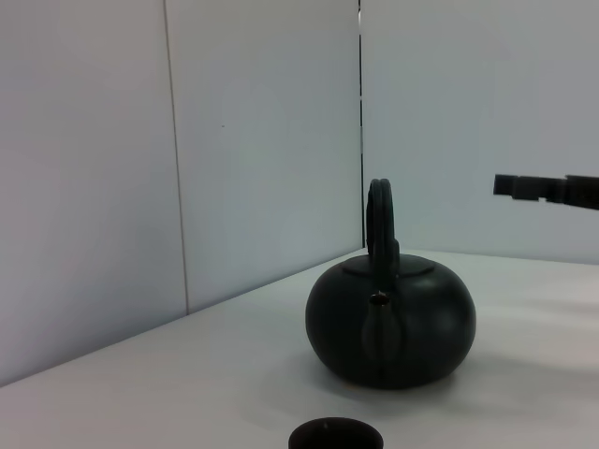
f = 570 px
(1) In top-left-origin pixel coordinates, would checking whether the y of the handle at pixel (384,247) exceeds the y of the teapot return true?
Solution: No
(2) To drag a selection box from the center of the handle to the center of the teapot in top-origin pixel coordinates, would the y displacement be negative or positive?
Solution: Positive
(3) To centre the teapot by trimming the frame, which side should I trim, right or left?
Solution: Left
